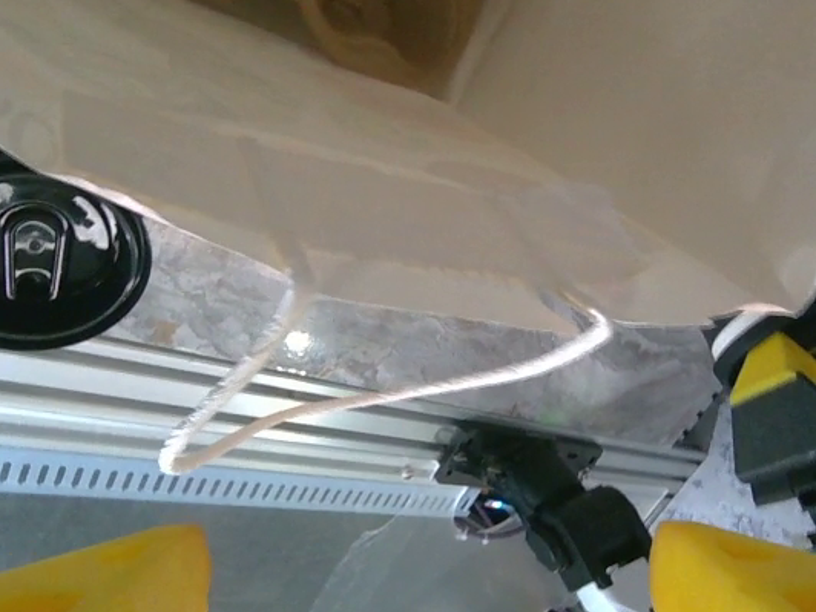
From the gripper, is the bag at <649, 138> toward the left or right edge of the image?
Right.
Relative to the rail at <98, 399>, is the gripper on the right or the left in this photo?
Right.
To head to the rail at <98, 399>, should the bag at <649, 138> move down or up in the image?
Down.
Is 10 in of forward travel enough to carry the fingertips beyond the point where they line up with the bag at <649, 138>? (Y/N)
Y.
